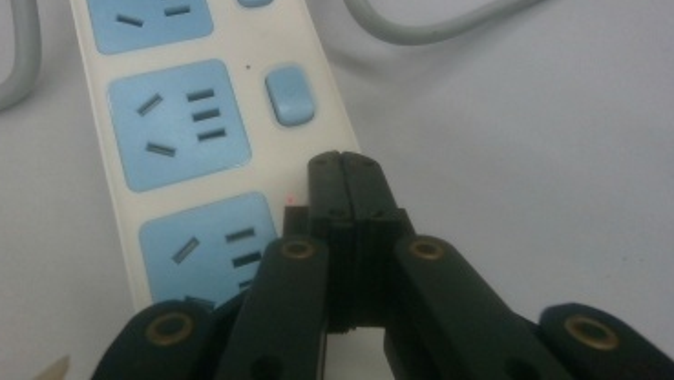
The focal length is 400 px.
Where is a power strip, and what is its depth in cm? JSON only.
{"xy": [218, 103], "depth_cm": 11.3}
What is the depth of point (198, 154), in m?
0.108
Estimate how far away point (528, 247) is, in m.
0.146
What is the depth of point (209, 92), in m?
0.114
